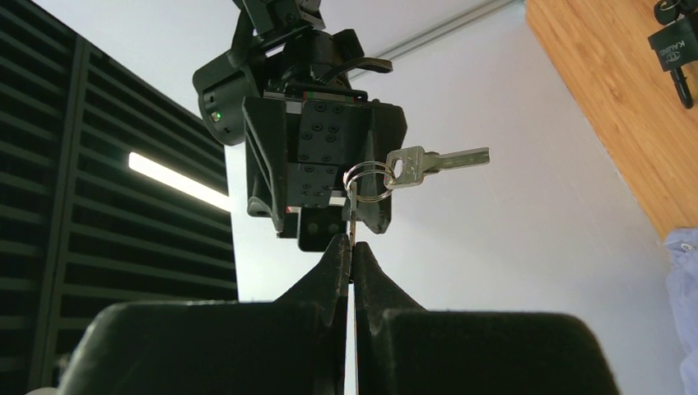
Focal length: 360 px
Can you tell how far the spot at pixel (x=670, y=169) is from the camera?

~21.0 in.

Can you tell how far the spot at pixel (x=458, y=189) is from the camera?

~31.9 in.

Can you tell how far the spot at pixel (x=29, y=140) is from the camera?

~73.7 in.

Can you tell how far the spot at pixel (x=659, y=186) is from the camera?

~22.8 in.

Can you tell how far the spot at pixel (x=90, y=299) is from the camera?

~74.8 in.

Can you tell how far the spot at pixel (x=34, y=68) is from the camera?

~80.0 in.

